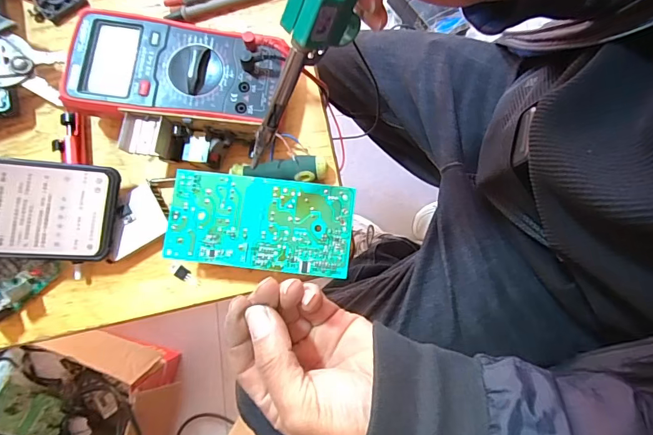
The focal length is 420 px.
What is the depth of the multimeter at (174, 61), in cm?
36.6
